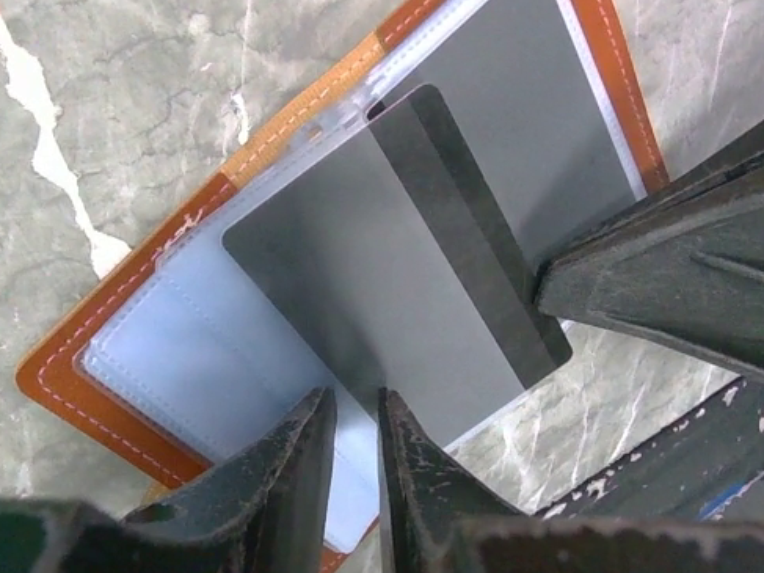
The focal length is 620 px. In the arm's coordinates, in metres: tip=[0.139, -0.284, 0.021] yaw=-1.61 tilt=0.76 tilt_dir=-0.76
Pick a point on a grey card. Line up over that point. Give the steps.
Grey card: pixel (378, 264)
Spot straight below the gripper: (364, 395)
Offset right in the picture ≈ 0.003 m
Offset up in the picture ≈ 0.034 m
Picture right, in the arm's axes = (cos(yaw), sin(yaw)) = (cos(-1.61), sin(-1.61)) = (-0.039, -0.999)
Picture up, in the arm's axes = (-sin(yaw), cos(yaw)) = (0.999, -0.039)
Move = offset right × picture right + offset up × picture up = 0.003 × (-0.039, -0.999) + 0.034 × (0.999, -0.039) = (0.034, -0.004) m
New position = tip + move = (0.139, -0.284) + (0.034, -0.004) = (0.173, -0.288) m
Length of the move = √(0.034² + (-0.004)²) = 0.034 m
Lined up before moving (within 0.02 m)? 0.034 ≥ 0.02, so no
